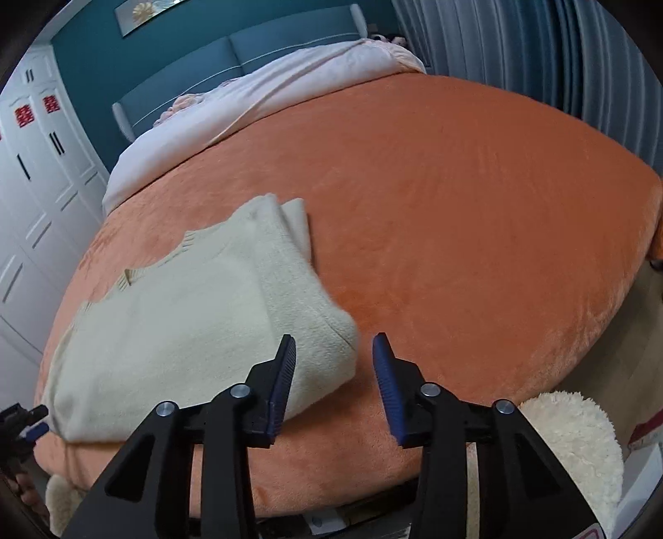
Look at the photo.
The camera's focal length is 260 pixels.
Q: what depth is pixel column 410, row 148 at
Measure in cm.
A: 39 centimetres.
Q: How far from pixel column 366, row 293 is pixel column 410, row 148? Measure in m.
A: 0.30 metres.
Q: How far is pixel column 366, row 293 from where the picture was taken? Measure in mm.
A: 223 millimetres.
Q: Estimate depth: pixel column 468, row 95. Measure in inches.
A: 24 inches.
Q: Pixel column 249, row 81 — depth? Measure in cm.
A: 86 centimetres.
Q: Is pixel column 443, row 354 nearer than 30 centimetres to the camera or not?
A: Yep.
